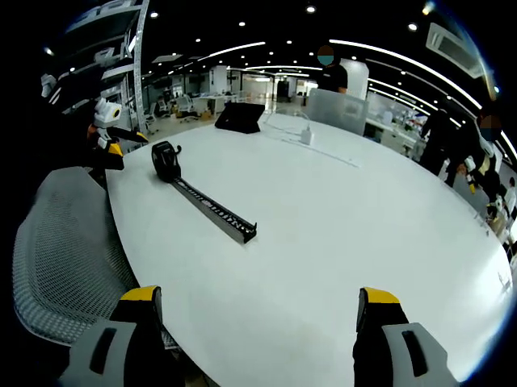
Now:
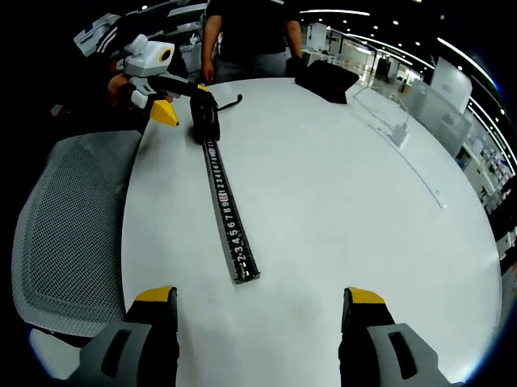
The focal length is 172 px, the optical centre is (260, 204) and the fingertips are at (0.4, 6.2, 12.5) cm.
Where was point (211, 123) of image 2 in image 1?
[173, 165]
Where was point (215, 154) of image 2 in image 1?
[185, 185]
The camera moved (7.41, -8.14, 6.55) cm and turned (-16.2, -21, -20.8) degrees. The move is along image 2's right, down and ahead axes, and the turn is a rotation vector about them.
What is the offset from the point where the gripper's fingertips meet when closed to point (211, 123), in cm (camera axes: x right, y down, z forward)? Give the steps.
In image 1: (173, 165)
Lens distortion: too large to triangulate
Depth by eye ≈ 26.9 cm
Right of the camera ≈ -8.7 cm
Down from the camera ≈ -14.2 cm
Offset = (right, down, depth) - fingertips = (-8.7, -14.2, 26.9) - (0.4, 6.2, 12.5) = (-9.1, -20.4, 14.4) cm
Between the fingers? no
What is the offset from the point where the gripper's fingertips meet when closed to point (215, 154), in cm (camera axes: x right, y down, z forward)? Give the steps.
In image 1: (185, 185)
Lens distortion: too large to triangulate
Depth by eye ≈ 25.6 cm
Right of the camera ≈ -7.2 cm
Down from the camera ≈ -7.9 cm
Offset = (right, down, depth) - fingertips = (-7.2, -7.9, 25.6) - (0.4, 6.2, 12.5) = (-7.6, -14.1, 13.1) cm
Between the fingers? no
